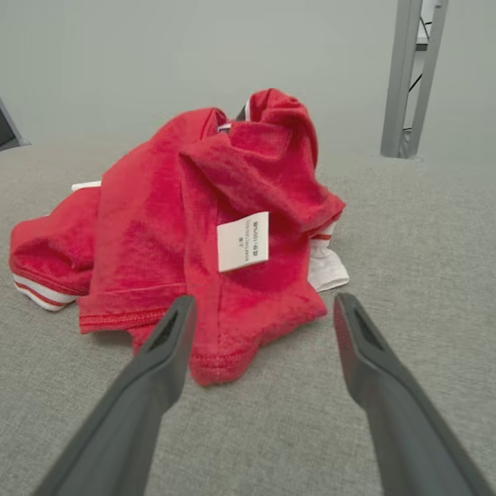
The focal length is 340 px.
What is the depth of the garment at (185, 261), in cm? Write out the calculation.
Physical size ≈ 15.2 cm
Endpoints: (82, 332), (314, 173)
Size in pixels = √((314 − 82)² + (332 − 173)²) = 281 px
Distance = focal length × physical size ÷ size in pixels = 340 × 15.2 ÷ 281 = 18.4 cm
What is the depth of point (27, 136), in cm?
93.7
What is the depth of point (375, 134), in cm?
62.7
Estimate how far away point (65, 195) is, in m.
0.356
